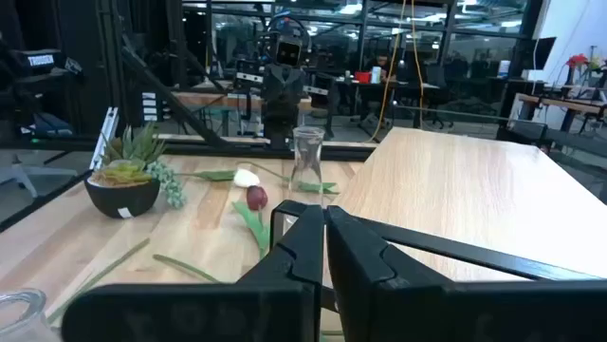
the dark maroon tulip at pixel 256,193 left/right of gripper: left
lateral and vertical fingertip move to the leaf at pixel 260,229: 7 cm to the left; 18 cm down
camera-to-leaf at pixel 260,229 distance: 44 cm
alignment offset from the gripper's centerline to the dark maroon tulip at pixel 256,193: 9 cm to the left; 16 cm down
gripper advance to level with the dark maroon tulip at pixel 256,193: 37 cm
